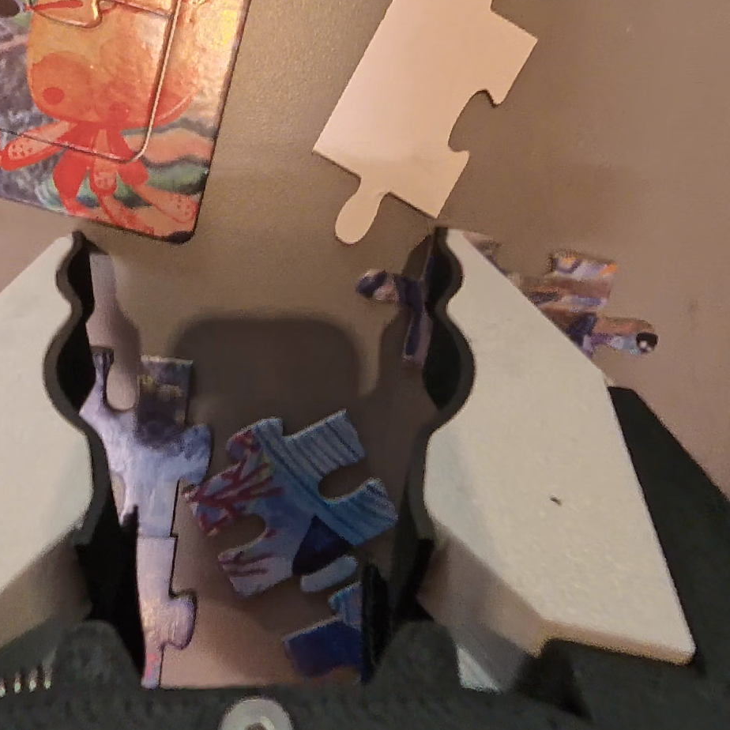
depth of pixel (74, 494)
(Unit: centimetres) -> The depth of pixel (74, 494) is 7.1 cm.
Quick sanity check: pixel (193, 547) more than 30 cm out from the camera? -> No.
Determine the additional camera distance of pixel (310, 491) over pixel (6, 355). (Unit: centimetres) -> In this image, pixel (310, 491) is behind pixel (6, 355) by roughly 8.0 cm.
